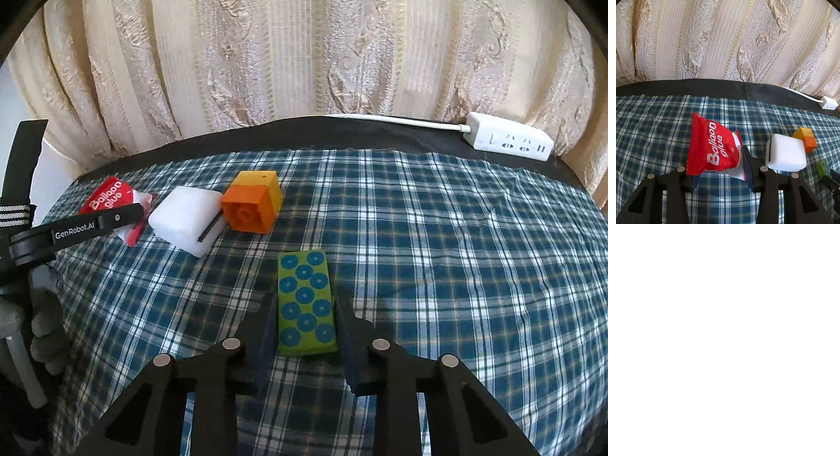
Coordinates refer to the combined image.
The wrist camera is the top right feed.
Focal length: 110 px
(1) depth of the spot at (681,97) relative to the white rounded foam cube at pixel (786,155), how much more
Solution: around 8.5 cm
(2) Where along the depth axis is the spot at (671,175), counting from the camera?
Solution: around 6.0 cm
(3) How far is the orange-and-yellow plastic block at pixel (806,139) from where the picture was taken?
Solution: around 13.4 cm
(4) The blue-and-white plaid cloth at pixel (637,137) is how far from the camera?
Solution: around 12.0 cm
(5) Tell me the distance from the camera to the spot at (680,143).
Solution: around 13.4 cm
